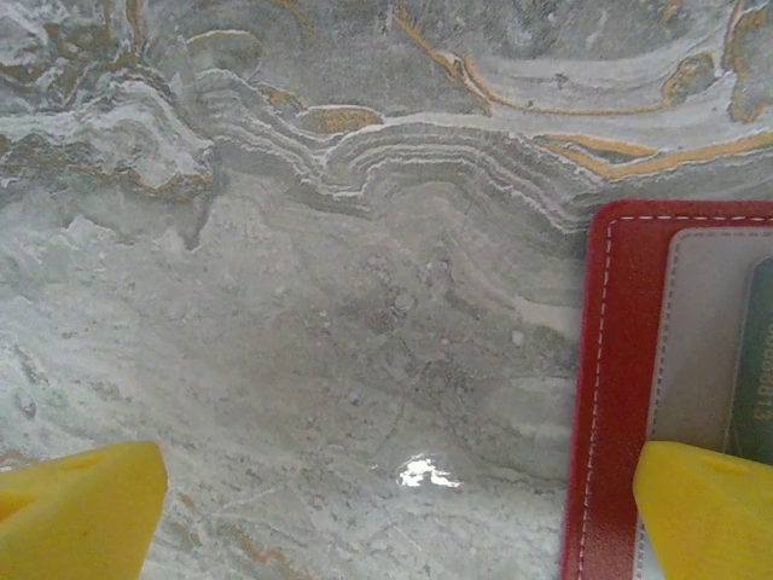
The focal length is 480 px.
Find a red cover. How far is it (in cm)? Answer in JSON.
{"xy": [632, 232], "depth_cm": 8.8}
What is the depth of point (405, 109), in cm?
9.3
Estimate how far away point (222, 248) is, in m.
0.103
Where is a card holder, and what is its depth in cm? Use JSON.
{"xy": [672, 265], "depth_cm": 8.7}
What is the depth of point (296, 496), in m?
0.111
